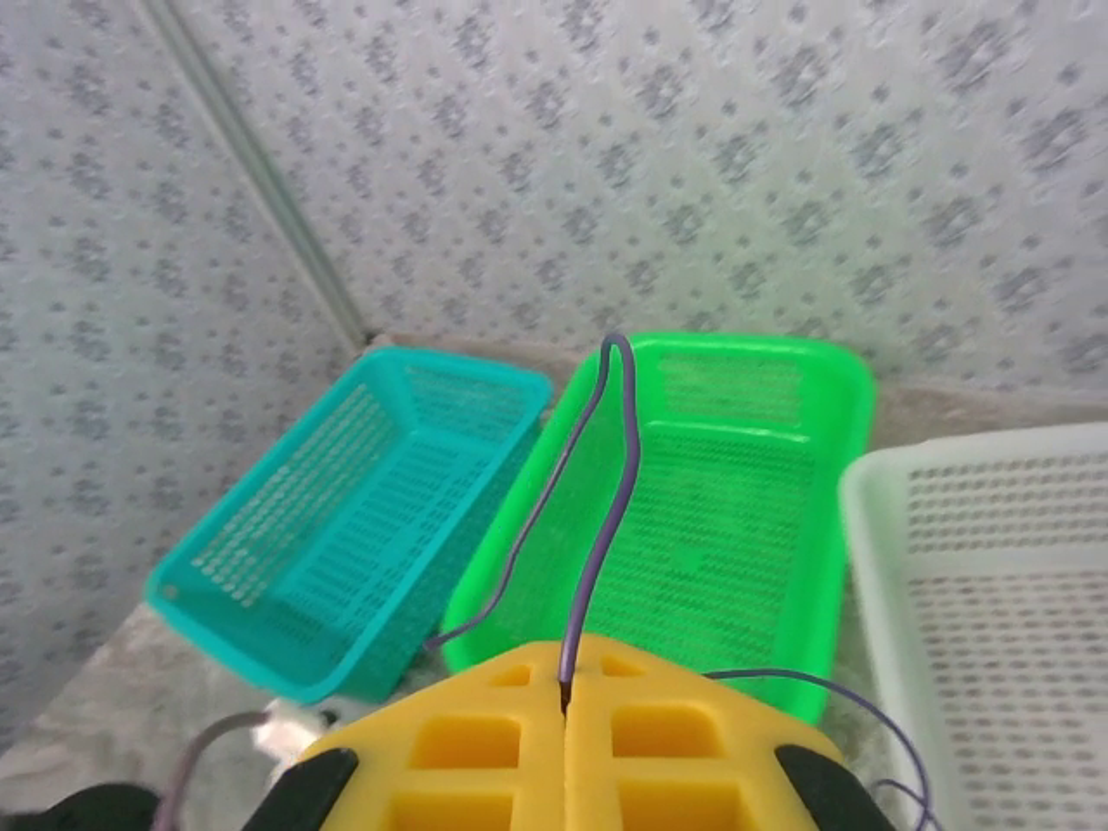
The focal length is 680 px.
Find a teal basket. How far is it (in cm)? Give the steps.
Position in the image: (314, 580)
Edges: (244, 675), (454, 355)
Span in pixels = sqrt((454 - 244)^2 + (675 - 355)^2) = 383 px
Real span ≈ 35.6 cm
Depth = focal length * real span / span in pixels = 680 * 35.6 / 383 = 63.2 cm
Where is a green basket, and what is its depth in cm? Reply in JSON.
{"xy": [721, 579], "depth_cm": 55.9}
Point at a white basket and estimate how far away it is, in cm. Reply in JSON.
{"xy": [975, 532], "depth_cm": 49.8}
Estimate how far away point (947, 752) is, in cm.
42.6
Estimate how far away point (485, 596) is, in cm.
51.7
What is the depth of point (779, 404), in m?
0.631
